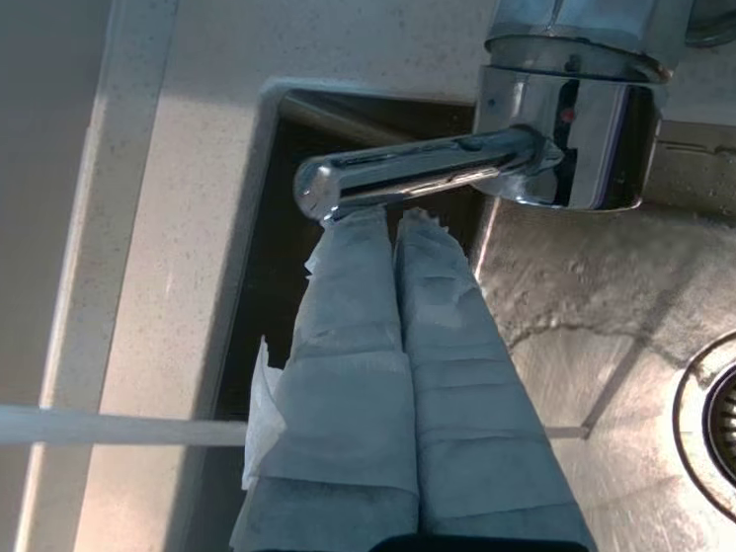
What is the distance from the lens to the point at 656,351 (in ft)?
1.455

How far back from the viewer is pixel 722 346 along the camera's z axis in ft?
1.363

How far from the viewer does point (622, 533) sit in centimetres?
44.7

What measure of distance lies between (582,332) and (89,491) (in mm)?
430

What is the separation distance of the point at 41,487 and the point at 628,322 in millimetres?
494

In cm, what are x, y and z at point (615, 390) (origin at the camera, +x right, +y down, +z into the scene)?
(17.4, 8.1, 46.1)

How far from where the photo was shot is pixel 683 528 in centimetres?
42.0

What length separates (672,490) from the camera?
42.8 centimetres

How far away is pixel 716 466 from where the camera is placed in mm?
411

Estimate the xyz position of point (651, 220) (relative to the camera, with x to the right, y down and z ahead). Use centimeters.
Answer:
(19.7, -3.9, 45.6)

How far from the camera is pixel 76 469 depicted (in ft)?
1.764

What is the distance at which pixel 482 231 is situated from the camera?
0.552 metres

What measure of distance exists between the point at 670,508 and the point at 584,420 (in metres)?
0.078

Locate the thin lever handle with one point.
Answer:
(422,172)
